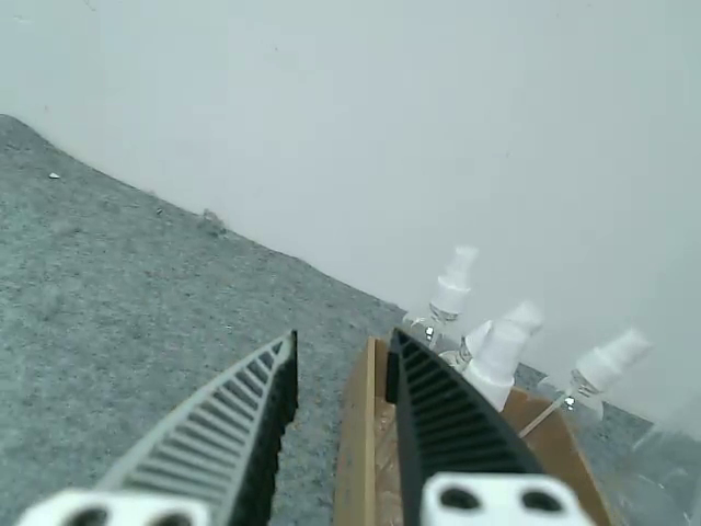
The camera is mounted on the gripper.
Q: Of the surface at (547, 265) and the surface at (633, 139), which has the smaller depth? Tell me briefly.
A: the surface at (633, 139)
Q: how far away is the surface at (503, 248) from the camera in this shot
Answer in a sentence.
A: The camera is 484 mm from the surface at (503, 248).
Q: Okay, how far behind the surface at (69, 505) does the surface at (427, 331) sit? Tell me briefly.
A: About 247 mm further away.
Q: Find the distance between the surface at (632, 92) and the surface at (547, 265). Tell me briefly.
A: roughly 165 mm
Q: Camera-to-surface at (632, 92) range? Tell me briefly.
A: 400 mm from the camera.
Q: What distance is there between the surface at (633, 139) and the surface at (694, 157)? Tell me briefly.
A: About 51 mm apart.
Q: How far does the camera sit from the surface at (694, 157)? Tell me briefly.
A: About 409 mm.
